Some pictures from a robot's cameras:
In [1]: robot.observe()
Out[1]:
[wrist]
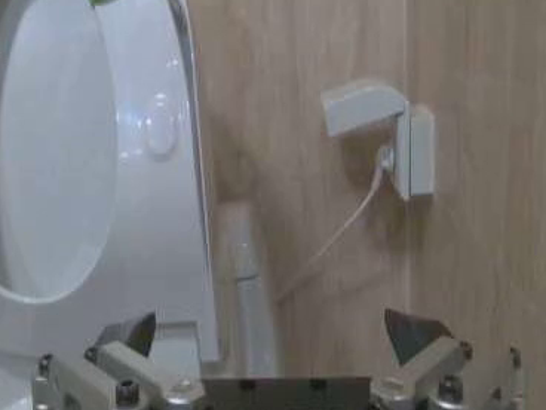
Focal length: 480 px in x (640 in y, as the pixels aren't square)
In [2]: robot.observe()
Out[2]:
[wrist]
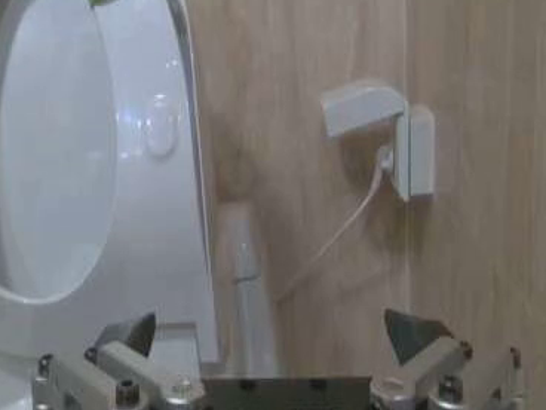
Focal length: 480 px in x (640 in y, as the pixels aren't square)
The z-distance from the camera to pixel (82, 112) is 0.561 m.
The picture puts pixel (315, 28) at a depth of 0.815 m.
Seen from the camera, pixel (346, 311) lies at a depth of 0.886 m.
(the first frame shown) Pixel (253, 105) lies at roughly 0.849 m from the camera.
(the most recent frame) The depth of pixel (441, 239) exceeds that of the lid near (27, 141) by 0.103 m.
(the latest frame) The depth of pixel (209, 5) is 0.822 m.
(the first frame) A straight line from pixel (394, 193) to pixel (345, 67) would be 0.185 m long.
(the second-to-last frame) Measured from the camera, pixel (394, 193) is 0.842 m away.
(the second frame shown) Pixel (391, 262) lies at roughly 0.864 m from the camera.
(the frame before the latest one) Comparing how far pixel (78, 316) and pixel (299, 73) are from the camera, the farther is pixel (299, 73).
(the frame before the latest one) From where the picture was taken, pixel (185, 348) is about 0.497 m away.
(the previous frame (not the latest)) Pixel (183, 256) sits 0.478 m from the camera.
